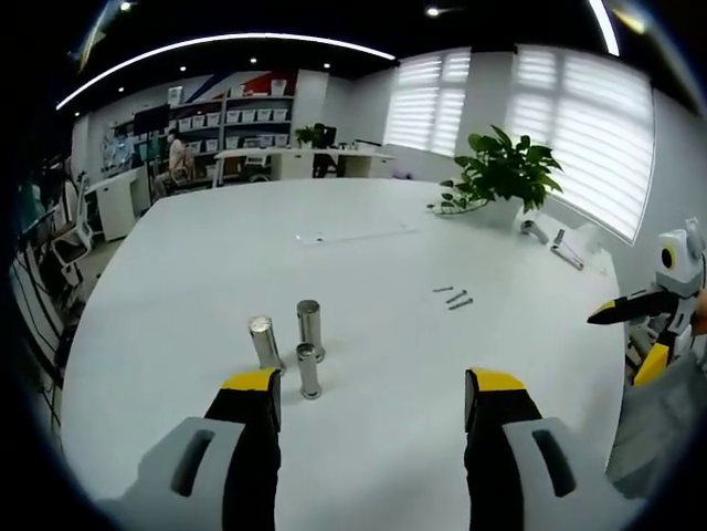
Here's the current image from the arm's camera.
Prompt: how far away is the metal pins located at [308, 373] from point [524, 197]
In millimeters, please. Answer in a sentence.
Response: The estimated distance from the metal pins located at [308, 373] to point [524, 197] is 803 mm.

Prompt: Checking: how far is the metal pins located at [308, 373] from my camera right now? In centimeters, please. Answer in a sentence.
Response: The metal pins located at [308, 373] is at a depth of 15.9 cm.

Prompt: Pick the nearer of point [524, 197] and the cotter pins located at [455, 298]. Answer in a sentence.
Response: Between the cotter pins located at [455, 298] and point [524, 197], the nearer to the camera turns out to be the cotter pins located at [455, 298].

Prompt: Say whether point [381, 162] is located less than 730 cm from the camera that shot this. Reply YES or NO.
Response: YES

